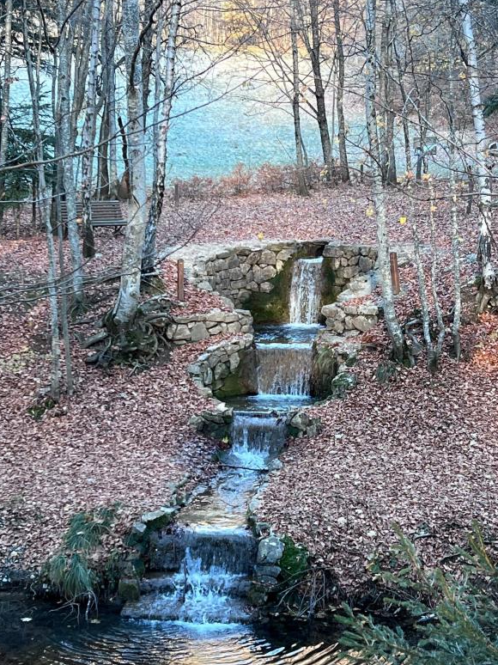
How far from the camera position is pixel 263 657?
240 inches

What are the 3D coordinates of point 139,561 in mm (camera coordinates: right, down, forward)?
(-1140, 2382, 7395)

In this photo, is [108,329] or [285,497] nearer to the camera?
[285,497]

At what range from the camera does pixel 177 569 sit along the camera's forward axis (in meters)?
7.55

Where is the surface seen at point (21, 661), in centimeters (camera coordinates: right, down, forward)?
(-193, 279, 602)

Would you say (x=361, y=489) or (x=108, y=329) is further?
(x=108, y=329)

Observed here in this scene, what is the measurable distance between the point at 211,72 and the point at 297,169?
17424 millimetres

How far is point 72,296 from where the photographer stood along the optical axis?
12222 mm

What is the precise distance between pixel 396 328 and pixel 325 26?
1533 cm

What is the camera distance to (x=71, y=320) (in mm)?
11861

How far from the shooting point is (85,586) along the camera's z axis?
7039mm

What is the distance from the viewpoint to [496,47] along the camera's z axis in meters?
8.94

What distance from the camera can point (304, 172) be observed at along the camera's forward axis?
19459 millimetres

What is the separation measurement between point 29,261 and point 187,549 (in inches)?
302

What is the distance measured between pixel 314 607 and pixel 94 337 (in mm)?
5987

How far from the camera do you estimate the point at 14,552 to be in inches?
297

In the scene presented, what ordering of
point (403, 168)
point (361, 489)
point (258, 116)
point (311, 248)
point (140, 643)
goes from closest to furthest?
point (140, 643)
point (361, 489)
point (311, 248)
point (403, 168)
point (258, 116)

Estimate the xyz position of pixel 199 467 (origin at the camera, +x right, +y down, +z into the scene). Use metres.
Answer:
(-0.63, 1.72, 9.05)

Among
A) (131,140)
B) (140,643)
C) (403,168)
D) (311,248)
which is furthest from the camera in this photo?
(403,168)

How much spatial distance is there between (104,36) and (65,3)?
787cm

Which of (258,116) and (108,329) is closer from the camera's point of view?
(108,329)

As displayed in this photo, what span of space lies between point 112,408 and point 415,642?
5350 mm

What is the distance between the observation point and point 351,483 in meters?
8.05
